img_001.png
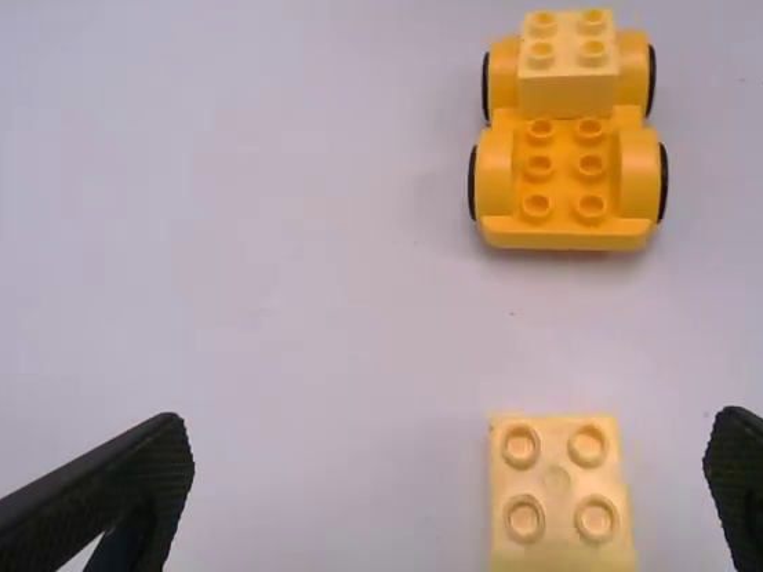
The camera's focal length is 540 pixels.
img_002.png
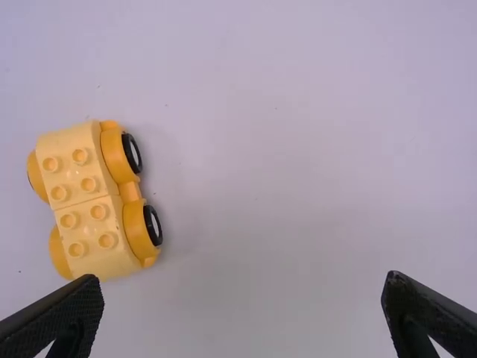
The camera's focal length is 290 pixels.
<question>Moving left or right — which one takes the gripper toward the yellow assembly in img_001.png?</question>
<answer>Right</answer>
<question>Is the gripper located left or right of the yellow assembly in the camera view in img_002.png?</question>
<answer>Right</answer>
